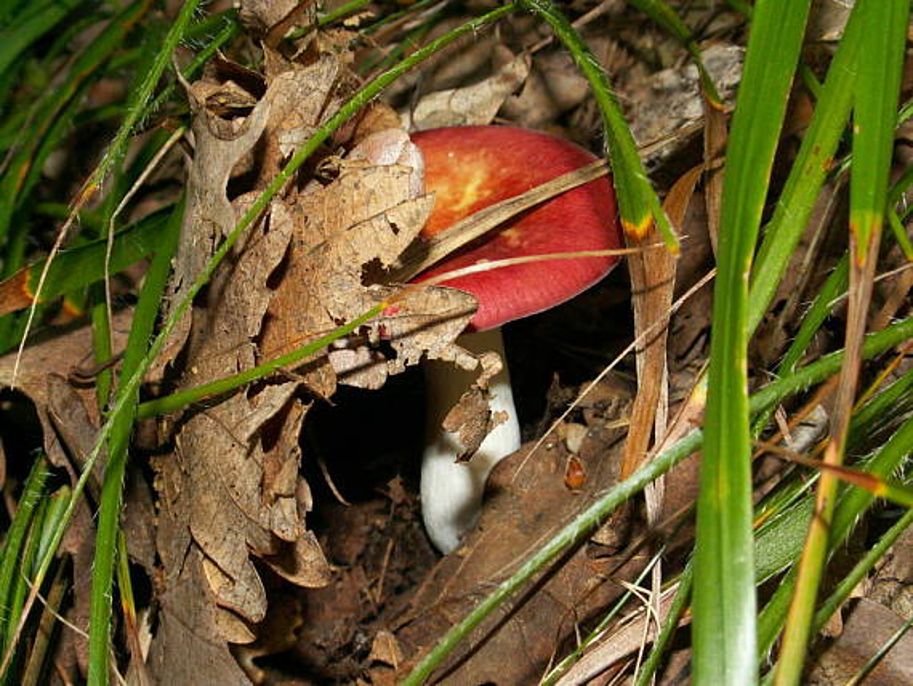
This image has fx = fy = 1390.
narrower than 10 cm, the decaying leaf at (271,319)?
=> Yes.
